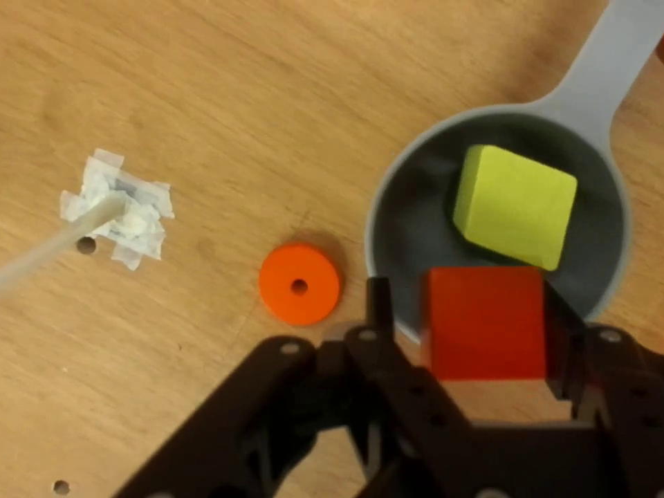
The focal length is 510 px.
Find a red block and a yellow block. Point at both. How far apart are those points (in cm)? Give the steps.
Red block: at (485, 325), depth ≈ 15.2 cm
Yellow block: at (520, 208), depth ≈ 15.9 cm
Gap in the image plane ≈ 3.8 cm
Depth gap = 15.9 - 15.2 = 0.7 cm
Total distance = √(gap in the image plane² + depth gap²) = √(3.8² + 0.7²) = 3.9 cm
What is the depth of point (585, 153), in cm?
16.0
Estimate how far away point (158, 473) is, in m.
0.082
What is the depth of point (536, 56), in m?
0.205
